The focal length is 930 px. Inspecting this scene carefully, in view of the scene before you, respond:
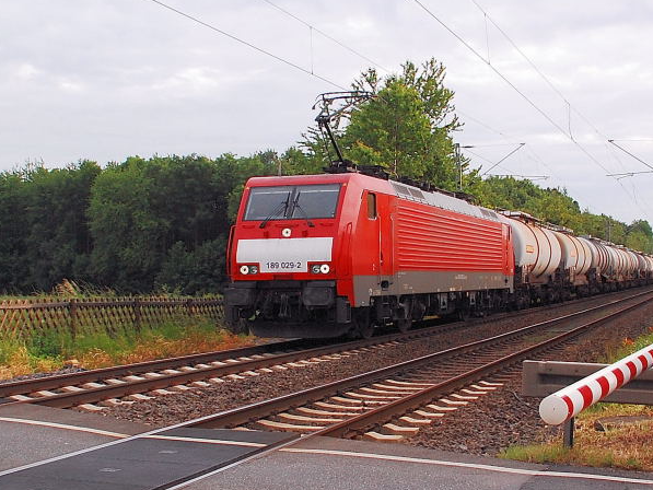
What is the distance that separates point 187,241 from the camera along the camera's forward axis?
72.6 meters

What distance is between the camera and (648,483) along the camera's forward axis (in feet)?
20.5

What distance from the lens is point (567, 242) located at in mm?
40233

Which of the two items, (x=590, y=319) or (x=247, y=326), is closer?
(x=247, y=326)

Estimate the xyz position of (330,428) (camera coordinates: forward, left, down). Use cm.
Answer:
(832, -4, 165)

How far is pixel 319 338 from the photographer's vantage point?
19.1m

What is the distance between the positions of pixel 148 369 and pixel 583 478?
26.0ft

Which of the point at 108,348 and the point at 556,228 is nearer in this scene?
the point at 108,348

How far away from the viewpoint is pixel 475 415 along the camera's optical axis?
9807 millimetres

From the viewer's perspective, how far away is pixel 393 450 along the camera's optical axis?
7.51 metres

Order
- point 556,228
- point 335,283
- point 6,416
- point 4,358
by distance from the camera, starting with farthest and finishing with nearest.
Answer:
point 556,228 → point 335,283 → point 4,358 → point 6,416

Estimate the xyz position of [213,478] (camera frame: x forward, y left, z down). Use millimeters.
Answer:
(6436, 787, 1631)

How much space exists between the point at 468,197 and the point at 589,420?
17.2 meters

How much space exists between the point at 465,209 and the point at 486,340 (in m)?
6.98

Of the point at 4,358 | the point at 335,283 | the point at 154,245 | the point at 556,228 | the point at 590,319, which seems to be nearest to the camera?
the point at 4,358

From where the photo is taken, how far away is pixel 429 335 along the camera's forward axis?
66.2 ft

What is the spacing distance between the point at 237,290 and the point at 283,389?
5.57 metres

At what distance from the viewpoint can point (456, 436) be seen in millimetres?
8604

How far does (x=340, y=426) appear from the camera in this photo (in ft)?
27.6

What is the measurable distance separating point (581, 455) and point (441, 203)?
15247 mm

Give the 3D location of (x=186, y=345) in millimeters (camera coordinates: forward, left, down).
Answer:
(17525, 2659, 1901)

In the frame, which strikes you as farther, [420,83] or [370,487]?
[420,83]

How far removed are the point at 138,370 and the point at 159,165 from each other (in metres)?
63.5
